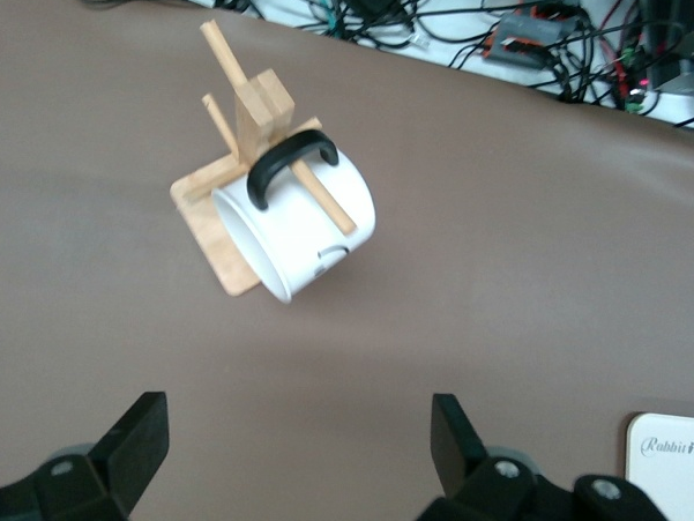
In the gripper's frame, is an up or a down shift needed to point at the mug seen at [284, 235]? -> Up.
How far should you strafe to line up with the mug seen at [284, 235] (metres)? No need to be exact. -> 0.02 metres left.
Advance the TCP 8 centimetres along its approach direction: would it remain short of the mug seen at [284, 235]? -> Yes.
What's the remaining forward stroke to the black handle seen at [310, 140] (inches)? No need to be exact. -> 5 inches.
